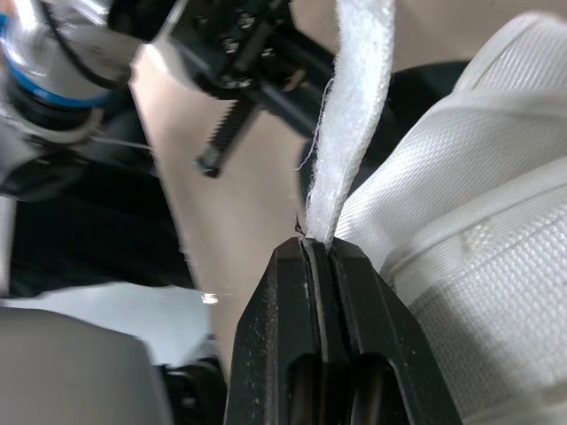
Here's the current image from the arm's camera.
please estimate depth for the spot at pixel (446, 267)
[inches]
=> Roughly 2.9 inches
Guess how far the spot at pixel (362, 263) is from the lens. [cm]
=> Roughly 7.6 centimeters
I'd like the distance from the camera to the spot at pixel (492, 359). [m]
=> Roughly 0.065 meters
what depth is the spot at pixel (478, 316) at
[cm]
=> Roughly 6.8 centimeters
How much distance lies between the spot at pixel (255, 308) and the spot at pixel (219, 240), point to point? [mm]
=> Roughly 161 millimeters
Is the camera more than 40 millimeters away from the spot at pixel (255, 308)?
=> Yep
